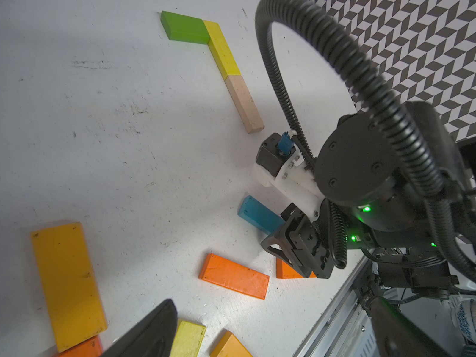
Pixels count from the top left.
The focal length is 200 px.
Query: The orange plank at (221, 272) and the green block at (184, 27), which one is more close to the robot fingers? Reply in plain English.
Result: Between the orange plank at (221, 272) and the green block at (184, 27), the end effector is closest to the orange plank.
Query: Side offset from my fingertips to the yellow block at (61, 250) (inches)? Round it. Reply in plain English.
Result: The sideways correction needed to align the end effector with the yellow block at (61, 250) is 7 in left.
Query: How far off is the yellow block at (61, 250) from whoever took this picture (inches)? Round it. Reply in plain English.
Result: In camera coordinates, the yellow block at (61, 250) has a depth of 6 in.
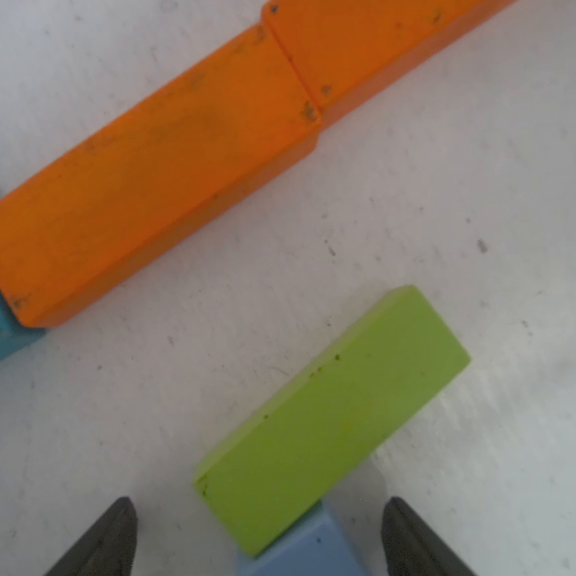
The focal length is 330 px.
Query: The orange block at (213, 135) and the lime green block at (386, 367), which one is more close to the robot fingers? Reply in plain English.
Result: Between the orange block at (213, 135) and the lime green block at (386, 367), the end effector is closest to the lime green block.
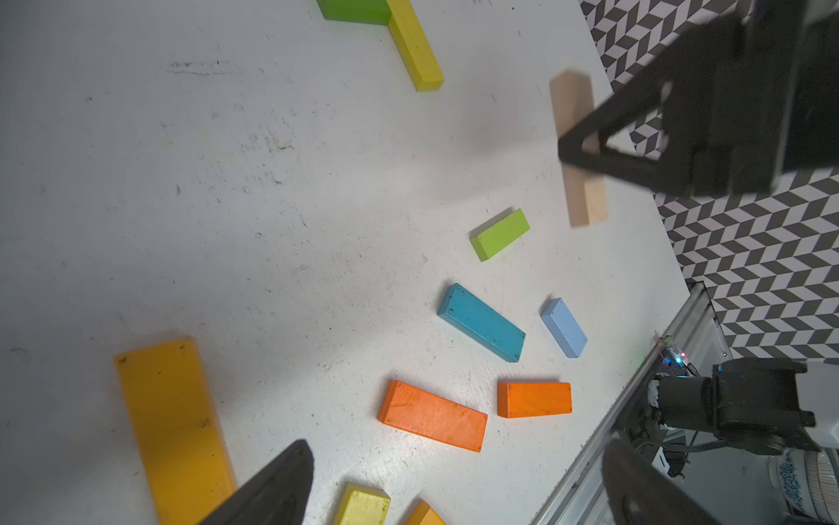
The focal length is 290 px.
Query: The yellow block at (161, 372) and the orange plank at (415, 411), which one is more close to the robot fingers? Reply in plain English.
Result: Between the yellow block at (161, 372) and the orange plank at (415, 411), the end effector is closest to the orange plank.
